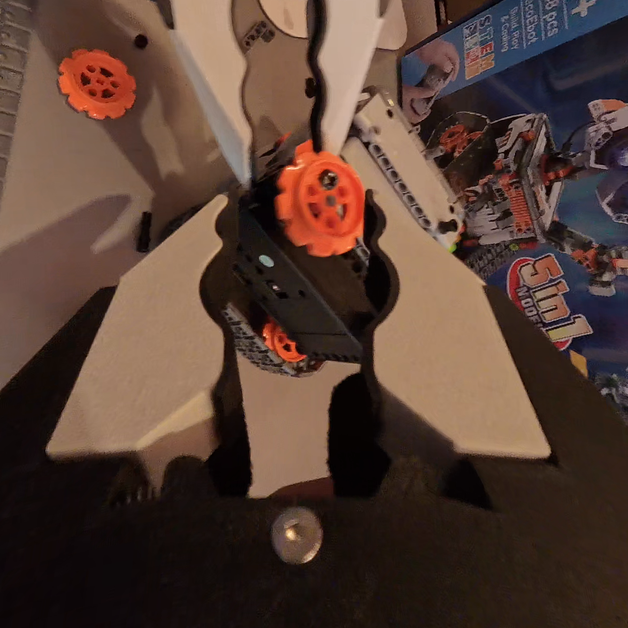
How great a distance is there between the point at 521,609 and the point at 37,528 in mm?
56

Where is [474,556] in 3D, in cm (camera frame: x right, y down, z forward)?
(1.8, 2.5, 5.4)

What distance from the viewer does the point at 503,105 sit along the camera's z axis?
11.71 inches

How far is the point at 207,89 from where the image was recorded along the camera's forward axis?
13.8cm

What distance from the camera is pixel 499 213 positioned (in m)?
0.303

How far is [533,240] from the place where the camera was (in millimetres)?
287

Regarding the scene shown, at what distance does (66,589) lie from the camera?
50 millimetres

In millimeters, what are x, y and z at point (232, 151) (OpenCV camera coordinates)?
(-31, -65, 157)

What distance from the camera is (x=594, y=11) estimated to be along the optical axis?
25.1 centimetres

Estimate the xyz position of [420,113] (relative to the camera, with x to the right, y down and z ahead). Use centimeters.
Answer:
(9.4, -18.2, 35.5)

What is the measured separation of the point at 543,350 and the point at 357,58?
11.8 cm

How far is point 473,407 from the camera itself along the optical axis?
7.2 cm

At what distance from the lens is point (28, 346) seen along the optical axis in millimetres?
220

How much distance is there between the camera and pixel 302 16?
307mm
